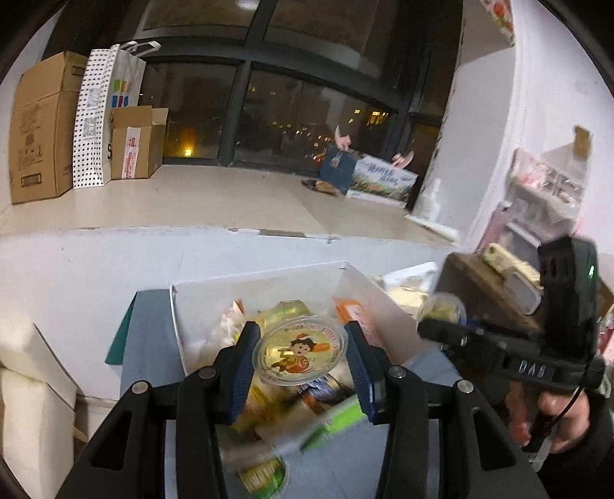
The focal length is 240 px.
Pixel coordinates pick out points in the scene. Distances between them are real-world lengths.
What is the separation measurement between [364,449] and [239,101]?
99.0cm

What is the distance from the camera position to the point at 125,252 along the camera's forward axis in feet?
1.08

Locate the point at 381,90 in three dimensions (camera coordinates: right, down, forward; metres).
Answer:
(0.341, -0.762, 0.779)

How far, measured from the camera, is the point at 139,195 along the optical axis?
16.85 inches

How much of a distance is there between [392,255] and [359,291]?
227 millimetres

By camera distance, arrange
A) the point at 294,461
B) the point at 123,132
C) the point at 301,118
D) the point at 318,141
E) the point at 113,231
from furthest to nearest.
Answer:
the point at 318,141 > the point at 301,118 > the point at 123,132 > the point at 113,231 > the point at 294,461

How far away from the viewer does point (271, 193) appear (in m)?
0.61

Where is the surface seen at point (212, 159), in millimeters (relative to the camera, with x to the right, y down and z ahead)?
(-344, -405, 786)

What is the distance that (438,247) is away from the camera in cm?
62.5

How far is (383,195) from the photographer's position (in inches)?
32.59

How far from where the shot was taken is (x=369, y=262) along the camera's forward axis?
54.7 centimetres

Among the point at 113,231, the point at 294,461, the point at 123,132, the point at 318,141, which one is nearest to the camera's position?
the point at 294,461

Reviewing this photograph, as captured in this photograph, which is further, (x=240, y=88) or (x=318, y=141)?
(x=318, y=141)

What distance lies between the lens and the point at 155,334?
309 millimetres

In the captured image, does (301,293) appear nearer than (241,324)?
No

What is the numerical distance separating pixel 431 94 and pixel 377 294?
1038 millimetres

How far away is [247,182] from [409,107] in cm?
84.3

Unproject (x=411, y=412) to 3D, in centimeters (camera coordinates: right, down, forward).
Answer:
(3.5, 4.7, 5.9)

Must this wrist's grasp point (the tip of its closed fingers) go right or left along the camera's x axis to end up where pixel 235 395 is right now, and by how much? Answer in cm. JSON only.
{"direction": "left", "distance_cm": 2.5}

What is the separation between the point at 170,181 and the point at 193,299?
43.7cm

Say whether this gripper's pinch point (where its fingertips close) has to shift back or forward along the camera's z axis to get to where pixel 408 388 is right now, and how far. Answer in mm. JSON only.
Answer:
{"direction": "back", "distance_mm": 60}

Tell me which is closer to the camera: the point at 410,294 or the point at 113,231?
the point at 113,231

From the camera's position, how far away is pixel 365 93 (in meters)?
0.77

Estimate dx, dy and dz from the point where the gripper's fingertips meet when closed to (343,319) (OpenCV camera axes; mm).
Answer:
(59, 44, 203)

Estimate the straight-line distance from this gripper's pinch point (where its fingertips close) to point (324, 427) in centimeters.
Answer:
13.9

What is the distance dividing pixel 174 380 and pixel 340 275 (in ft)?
1.04

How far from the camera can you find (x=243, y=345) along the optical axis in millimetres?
100
